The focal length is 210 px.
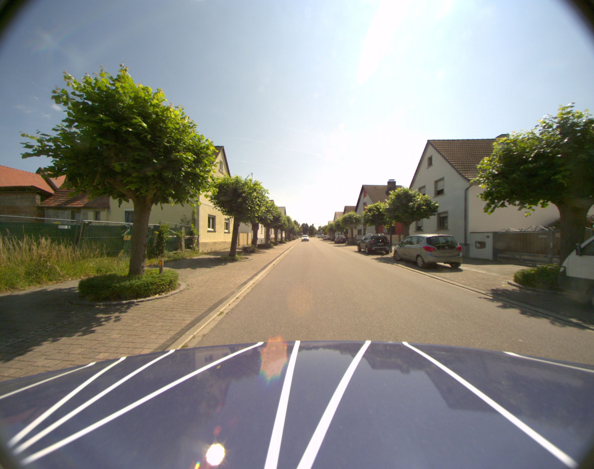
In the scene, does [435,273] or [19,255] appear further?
[435,273]

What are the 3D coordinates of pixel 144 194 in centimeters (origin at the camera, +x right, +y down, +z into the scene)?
(-320, -89, 435)

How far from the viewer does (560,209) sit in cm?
594

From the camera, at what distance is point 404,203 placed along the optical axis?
14.1m

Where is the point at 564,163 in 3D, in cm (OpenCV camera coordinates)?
(692, -191, 541)

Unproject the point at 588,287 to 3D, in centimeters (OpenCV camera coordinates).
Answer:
(573, 100, 412)

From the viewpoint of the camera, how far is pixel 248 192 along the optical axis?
12002 millimetres

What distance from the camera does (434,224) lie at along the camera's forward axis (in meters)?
17.1

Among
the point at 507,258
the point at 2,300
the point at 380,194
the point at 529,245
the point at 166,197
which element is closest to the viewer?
the point at 166,197

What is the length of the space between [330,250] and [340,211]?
177 ft

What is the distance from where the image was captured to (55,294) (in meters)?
5.45

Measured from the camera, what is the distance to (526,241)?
10.1 meters

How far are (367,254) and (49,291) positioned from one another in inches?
668

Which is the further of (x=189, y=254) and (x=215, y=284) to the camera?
(x=189, y=254)

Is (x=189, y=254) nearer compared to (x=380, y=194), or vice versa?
(x=189, y=254)

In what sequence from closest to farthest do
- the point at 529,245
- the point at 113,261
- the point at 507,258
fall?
1. the point at 113,261
2. the point at 529,245
3. the point at 507,258

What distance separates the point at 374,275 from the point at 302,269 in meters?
3.30

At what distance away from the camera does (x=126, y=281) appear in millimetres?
5138

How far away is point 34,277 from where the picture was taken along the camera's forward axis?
577 centimetres

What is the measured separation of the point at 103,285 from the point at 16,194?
64.1 ft

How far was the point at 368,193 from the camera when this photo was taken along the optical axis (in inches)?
1354

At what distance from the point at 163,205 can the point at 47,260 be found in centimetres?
393

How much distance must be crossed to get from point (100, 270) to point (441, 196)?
20593 millimetres
